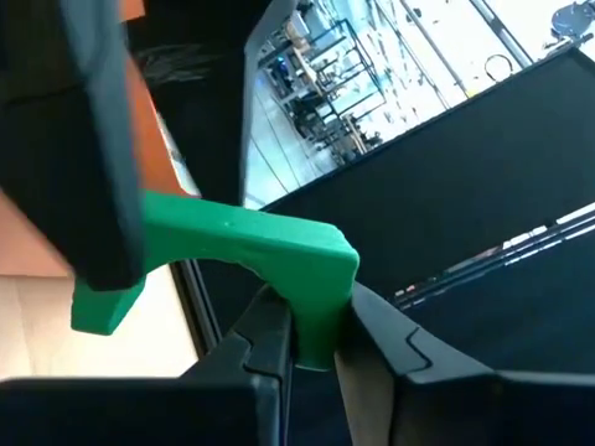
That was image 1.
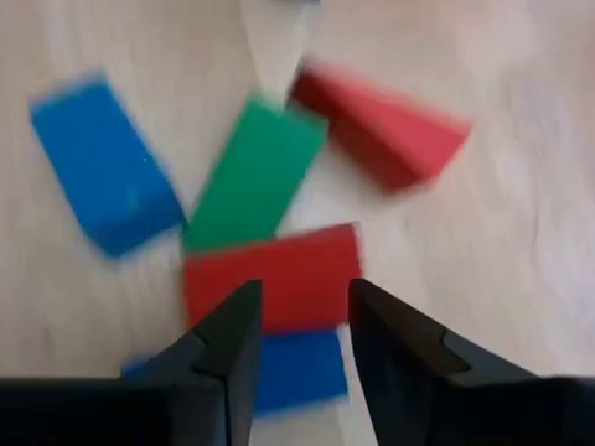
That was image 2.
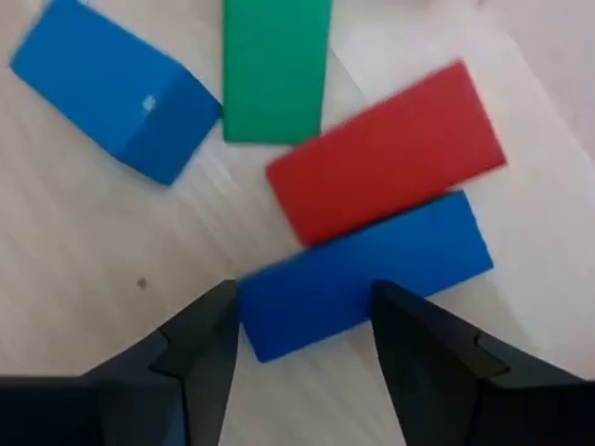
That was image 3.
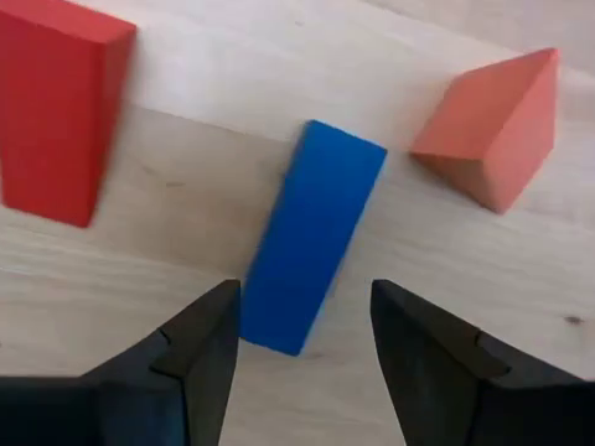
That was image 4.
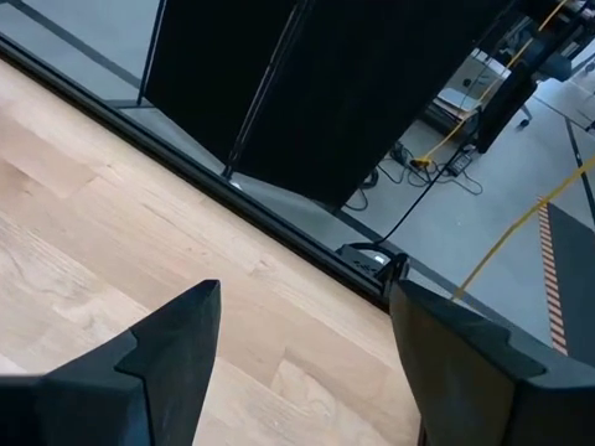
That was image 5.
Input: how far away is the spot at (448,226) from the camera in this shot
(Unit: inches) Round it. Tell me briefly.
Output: Close to 90 in.
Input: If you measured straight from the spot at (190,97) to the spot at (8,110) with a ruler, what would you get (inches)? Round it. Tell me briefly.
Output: Around 51 in.
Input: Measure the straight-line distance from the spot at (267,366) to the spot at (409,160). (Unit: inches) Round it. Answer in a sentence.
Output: It comes to 92 in.
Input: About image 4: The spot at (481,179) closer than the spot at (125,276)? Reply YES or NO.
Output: YES
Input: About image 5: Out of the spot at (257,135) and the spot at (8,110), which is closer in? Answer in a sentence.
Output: The closer one is the spot at (8,110).
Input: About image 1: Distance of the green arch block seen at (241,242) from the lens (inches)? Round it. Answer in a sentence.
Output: I'd estimate 3 in.
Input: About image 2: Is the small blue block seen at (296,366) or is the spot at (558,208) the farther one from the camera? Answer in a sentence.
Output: It's the spot at (558,208).
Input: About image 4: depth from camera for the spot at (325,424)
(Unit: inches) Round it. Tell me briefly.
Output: Depth: 6 in.
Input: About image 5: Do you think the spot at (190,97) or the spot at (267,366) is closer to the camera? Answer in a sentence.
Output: Pretty sure it's the spot at (267,366).
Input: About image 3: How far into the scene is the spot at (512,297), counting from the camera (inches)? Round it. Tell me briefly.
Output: Somewhere near 5 in.
